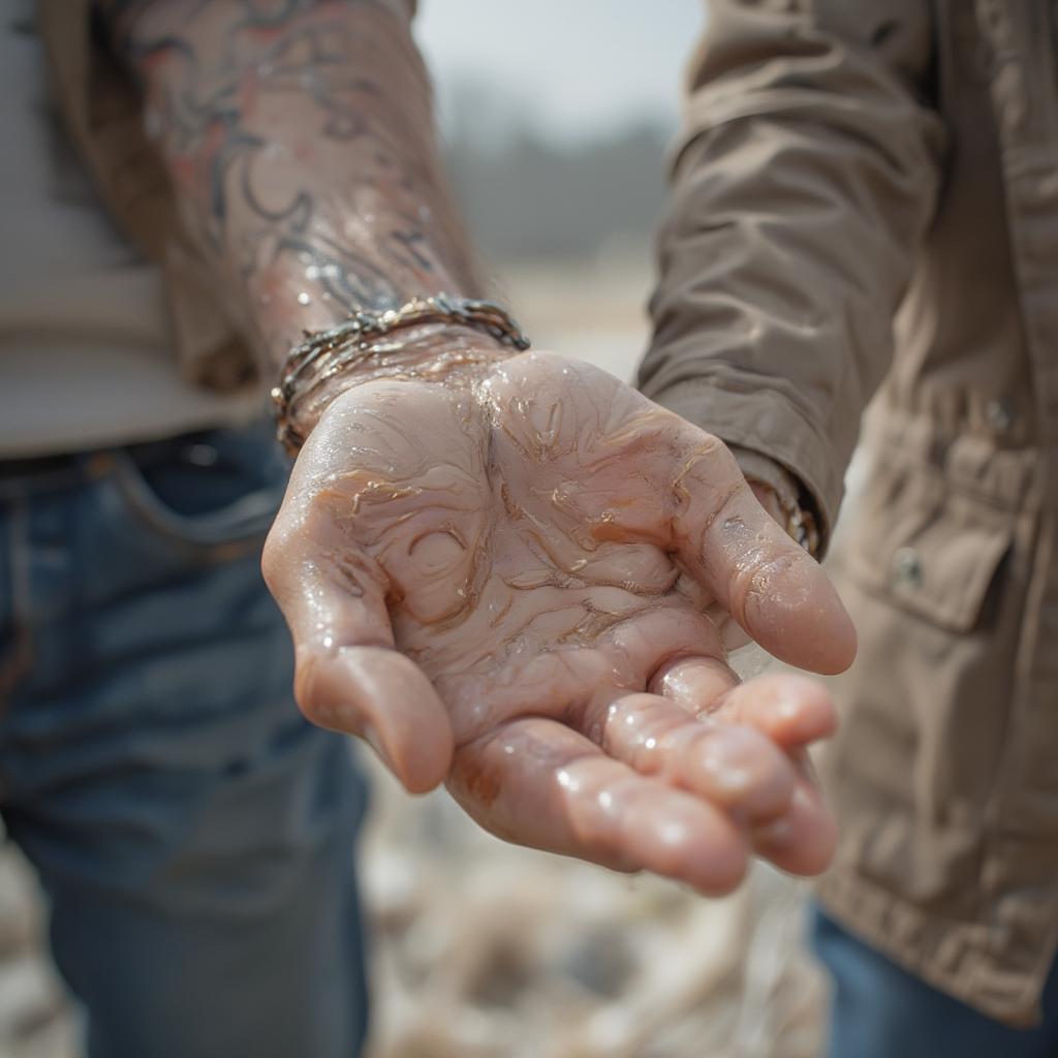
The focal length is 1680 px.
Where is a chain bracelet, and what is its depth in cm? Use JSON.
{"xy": [365, 344], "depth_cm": 48.7}
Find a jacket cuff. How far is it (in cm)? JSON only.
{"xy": [763, 435], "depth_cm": 47.5}
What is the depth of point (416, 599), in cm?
43.0
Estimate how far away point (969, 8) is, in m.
0.529
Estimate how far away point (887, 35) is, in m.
0.534
